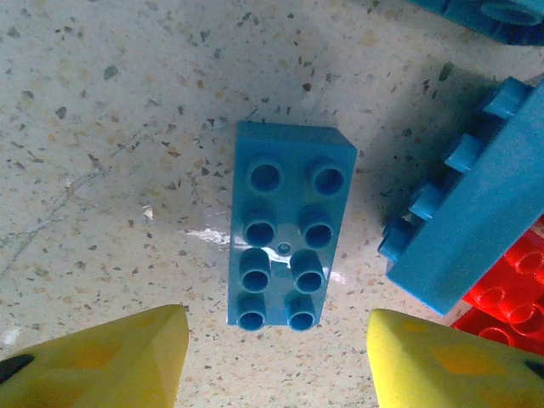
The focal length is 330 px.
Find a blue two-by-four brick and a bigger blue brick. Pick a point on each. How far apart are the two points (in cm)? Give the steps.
Blue two-by-four brick: pixel (286, 223), depth ~ 9.2 cm
Bigger blue brick: pixel (484, 230), depth ~ 8.3 cm
Difference in the image plane ~ 5.0 cm
Depth difference = 9.2 - 8.3 = 0.9 cm
Straight-line distance = sqrt(difference in the image plane**2 + depth difference**2) = sqrt(5.0**2 + 0.9**2) = 5.1 cm
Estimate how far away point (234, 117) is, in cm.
9.7
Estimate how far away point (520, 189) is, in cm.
7.7
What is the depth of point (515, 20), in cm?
7.7
